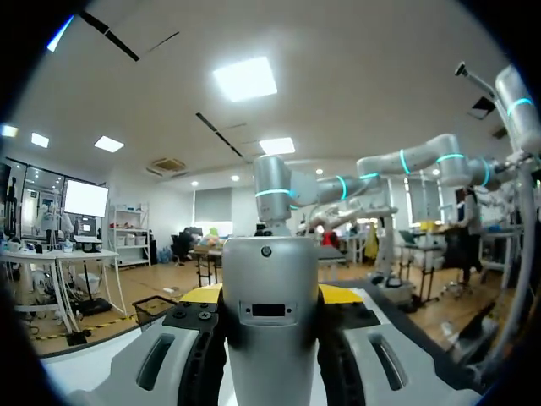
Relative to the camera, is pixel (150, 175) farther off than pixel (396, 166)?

Yes

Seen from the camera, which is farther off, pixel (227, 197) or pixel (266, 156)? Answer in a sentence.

Of pixel (227, 197) and pixel (266, 156), the one farther from the camera is pixel (227, 197).

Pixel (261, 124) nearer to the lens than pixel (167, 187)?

Yes

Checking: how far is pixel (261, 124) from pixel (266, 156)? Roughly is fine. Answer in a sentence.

Pixel (266, 156) lies at a distance from pixel (261, 124) of about 2.4 m.

